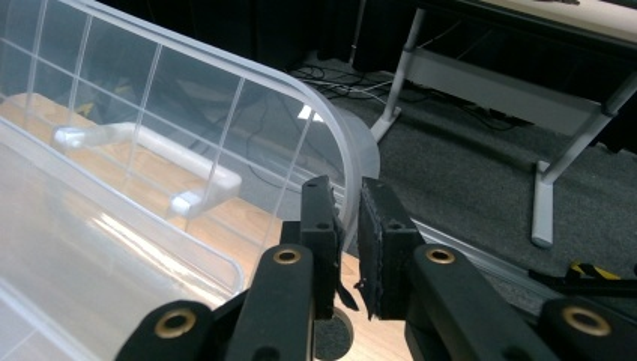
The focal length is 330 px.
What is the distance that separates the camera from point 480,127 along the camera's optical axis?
5.528 ft

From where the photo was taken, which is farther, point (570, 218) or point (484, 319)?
point (570, 218)

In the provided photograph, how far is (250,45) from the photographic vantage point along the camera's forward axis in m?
1.386

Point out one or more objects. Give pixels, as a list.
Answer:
- frosted bar handle (176, 152)

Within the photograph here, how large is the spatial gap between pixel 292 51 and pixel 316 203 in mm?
1796

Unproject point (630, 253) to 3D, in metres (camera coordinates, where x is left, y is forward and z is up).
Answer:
(-1.183, 1.231, -0.276)

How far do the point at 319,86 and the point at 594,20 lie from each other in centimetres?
123.7

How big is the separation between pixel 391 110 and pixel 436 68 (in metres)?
0.279

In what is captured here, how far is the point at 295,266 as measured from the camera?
0.066m

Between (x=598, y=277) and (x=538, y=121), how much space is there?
61.2cm

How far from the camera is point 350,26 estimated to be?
1829mm

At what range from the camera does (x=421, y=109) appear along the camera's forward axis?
174.8cm

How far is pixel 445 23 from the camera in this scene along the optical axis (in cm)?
144.9

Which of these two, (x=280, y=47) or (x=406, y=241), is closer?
(x=406, y=241)

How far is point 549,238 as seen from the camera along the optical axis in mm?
1193

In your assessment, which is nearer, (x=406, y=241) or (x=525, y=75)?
(x=406, y=241)

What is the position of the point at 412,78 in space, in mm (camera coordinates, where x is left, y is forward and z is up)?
(-419, 1445, 450)

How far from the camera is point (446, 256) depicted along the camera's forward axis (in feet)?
0.228
